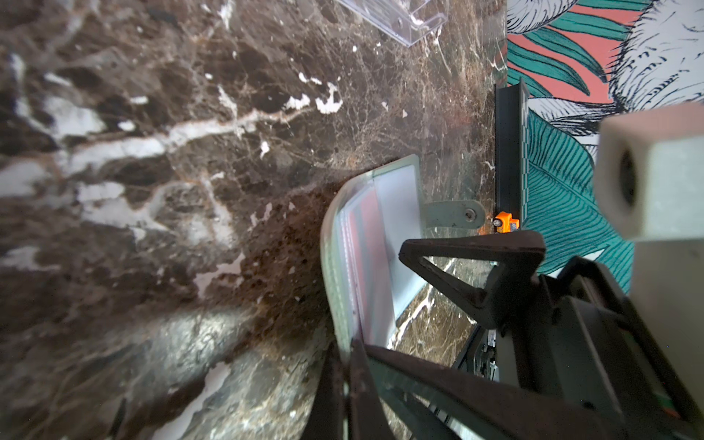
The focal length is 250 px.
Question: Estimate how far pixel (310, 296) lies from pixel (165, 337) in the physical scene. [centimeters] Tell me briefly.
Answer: Between pixel (165, 337) and pixel (310, 296), the distance is 6.0 cm.

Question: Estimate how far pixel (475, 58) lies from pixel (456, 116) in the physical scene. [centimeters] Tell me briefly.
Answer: Between pixel (456, 116) and pixel (475, 58), the distance is 12.1 cm.

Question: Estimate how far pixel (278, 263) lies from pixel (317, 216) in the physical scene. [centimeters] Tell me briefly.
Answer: Between pixel (317, 216) and pixel (278, 263), the distance is 3.0 cm.

